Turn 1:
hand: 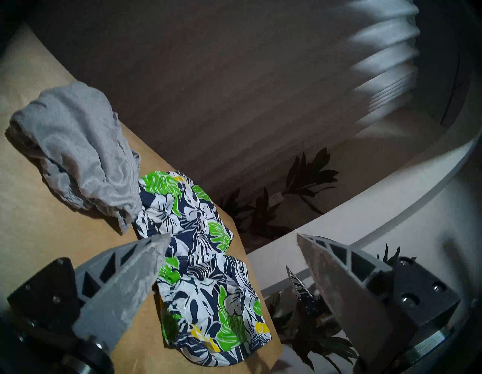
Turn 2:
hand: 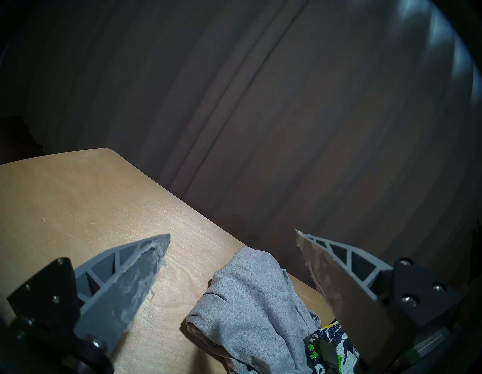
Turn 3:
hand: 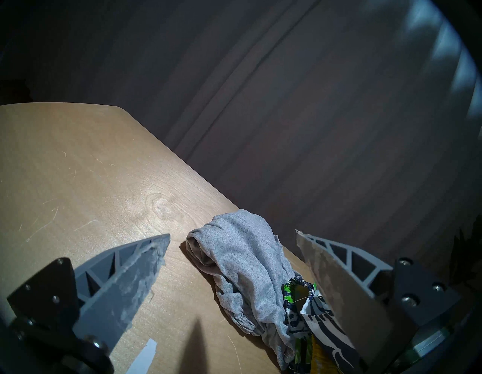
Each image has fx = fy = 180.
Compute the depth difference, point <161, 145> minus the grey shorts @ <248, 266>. 19.2 cm.
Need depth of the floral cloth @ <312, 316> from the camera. 19.0 cm.
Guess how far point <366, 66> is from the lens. 75.1 cm.
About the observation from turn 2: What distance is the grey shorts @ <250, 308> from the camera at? 22.4 cm.
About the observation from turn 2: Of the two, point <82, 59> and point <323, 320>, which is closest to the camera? Point <323, 320>.
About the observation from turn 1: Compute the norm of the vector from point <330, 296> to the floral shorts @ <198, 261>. 36.9 cm.
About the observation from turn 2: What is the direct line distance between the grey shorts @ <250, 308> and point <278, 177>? 72.0 cm.
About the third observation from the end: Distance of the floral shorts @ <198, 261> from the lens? 39.9 cm.
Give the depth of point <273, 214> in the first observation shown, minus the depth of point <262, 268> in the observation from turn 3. 120.9 cm.
